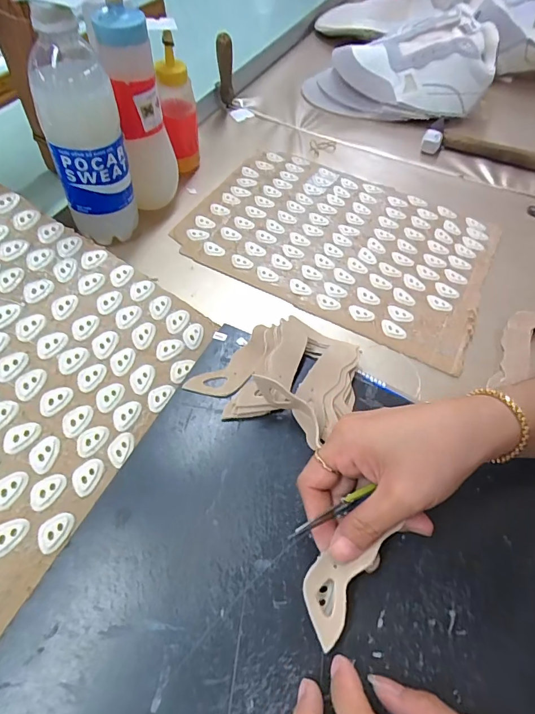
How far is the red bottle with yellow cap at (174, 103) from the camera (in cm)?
49.9
